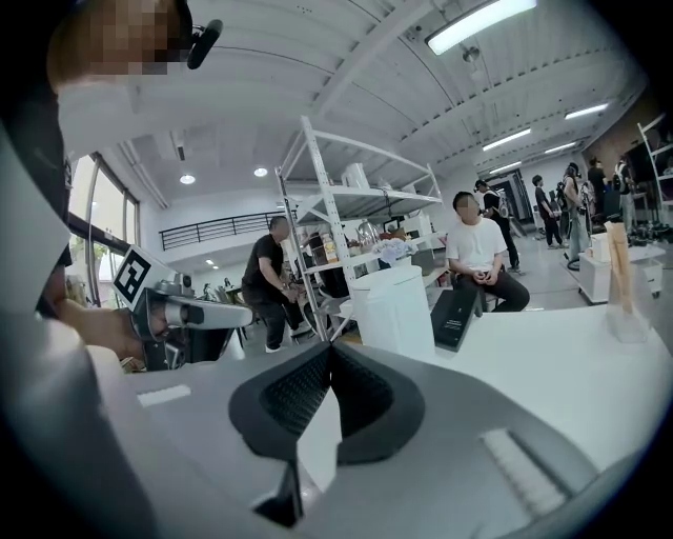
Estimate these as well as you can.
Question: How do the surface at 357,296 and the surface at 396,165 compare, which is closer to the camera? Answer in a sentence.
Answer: The surface at 357,296 is closer.

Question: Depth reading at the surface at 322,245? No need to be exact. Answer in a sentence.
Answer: It's 119 cm away.

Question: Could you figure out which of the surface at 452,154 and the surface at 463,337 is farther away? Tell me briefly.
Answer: The surface at 452,154, by depth.

